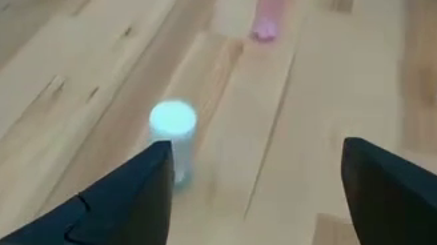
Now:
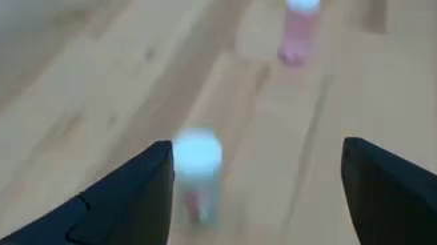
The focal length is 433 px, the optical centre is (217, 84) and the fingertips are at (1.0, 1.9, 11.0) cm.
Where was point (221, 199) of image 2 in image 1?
[195, 163]
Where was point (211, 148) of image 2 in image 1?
[186, 118]
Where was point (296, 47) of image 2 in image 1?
[268, 26]
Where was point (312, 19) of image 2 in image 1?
[284, 0]
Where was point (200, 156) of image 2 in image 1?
[177, 125]
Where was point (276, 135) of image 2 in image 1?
[248, 106]
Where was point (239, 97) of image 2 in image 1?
[214, 72]
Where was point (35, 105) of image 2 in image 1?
[17, 79]
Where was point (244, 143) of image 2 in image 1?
[218, 113]
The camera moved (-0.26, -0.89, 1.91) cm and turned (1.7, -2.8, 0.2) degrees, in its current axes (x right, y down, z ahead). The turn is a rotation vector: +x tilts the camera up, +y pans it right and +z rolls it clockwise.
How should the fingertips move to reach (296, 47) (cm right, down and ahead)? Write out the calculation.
Match in image 1: (268, 26)
Lens distortion: small
With the camera's turn undone = (268, 26) rotated by (-1.7, 2.8, -0.2) degrees = (289, 38)
Disparity in y = 38 − 47 = -9 px, too small to triangulate
Estimated depth ≈ 36.3 cm
Right of the camera = (x − centre x) × depth ÷ focal length = (296 − 217) × 36.3 ÷ 433 = 6.6 cm
Down from the camera = (y − centre y) × depth ÷ focal length = (47 − 84) × 36.3 ÷ 433 = -3.1 cm
Offset = (right, down, depth) − fingertips = (6.6, -3.1, 36.3) − (1.0, 1.9, 11.0) = (5.6, -5.0, 25.3) cm
Between the fingers? no
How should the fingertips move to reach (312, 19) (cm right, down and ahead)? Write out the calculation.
Match in image 1: (284, 0)
Lens distortion: small
With the camera's turn undone = (284, 0) rotated by (-1.7, 2.8, -0.2) degrees = (305, 12)
Disparity in x = 305 − 312 = -7 px, too small to triangulate
Estimated depth ≈ 34.1 cm
Right of the camera = (x − centre x) × depth ÷ focal length = (312 − 217) × 34.1 ÷ 433 = 7.5 cm
Down from the camera = (y − centre y) × depth ÷ focal length = (19 − 84) × 34.1 ÷ 433 = -5.1 cm
Offset = (right, down, depth) − fingertips = (7.5, -5.1, 34.1) − (1.0, 1.9, 11.0) = (6.5, -7.0, 23.1) cm
Between the fingers? no
